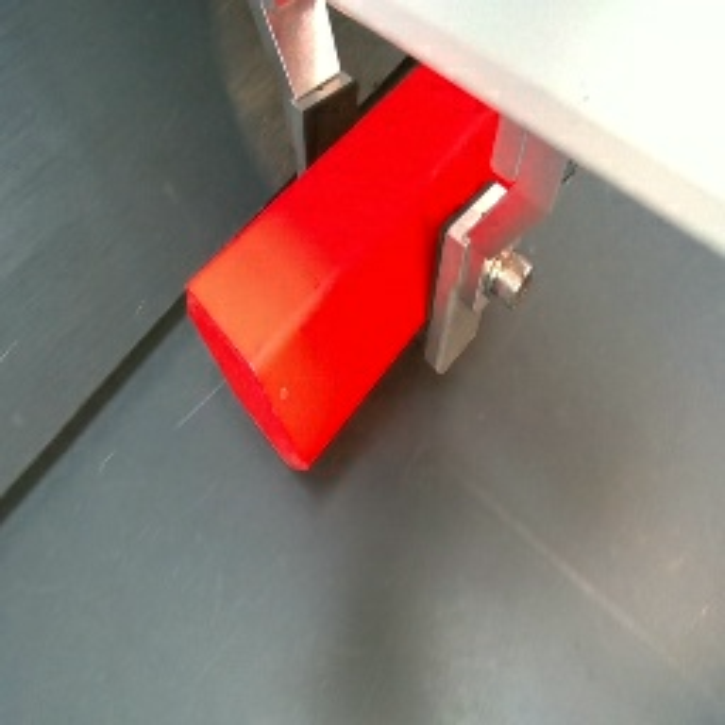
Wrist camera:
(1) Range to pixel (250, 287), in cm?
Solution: Approx. 11.1 cm
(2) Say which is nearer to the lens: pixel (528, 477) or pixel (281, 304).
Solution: Pixel (281, 304)
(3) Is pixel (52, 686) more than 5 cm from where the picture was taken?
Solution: Yes
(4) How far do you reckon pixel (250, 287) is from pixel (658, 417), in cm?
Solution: Approx. 13.1 cm
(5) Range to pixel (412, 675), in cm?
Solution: Approx. 11.7 cm
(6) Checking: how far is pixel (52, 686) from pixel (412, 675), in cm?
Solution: Approx. 9.6 cm
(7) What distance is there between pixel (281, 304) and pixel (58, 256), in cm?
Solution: Approx. 8.0 cm
